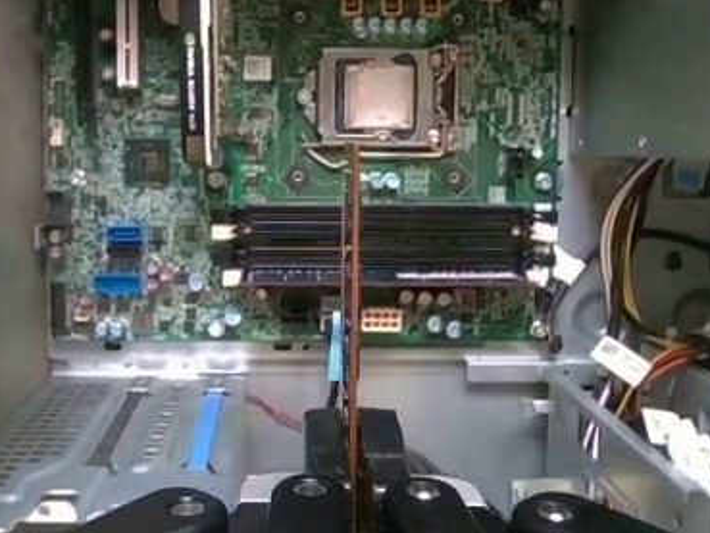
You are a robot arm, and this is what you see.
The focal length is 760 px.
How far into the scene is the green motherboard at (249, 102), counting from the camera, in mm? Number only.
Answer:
354
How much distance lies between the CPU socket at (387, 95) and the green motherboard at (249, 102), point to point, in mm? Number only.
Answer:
65
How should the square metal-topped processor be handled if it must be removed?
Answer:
Release the retention lever first, then lift the processor straight up by its edges.
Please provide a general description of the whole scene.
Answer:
The photo looks into an open metal computer case containing a green motherboard with a processor, memory slots and blue connectors. A black gripper at the bottom holds a thin board seen edge-on, and bundled cables with white labels lie along the right side.
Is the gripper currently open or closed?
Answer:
Closed on a thin object.
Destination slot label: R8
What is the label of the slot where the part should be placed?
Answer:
Slot R8.
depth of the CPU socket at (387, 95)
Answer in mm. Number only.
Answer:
354
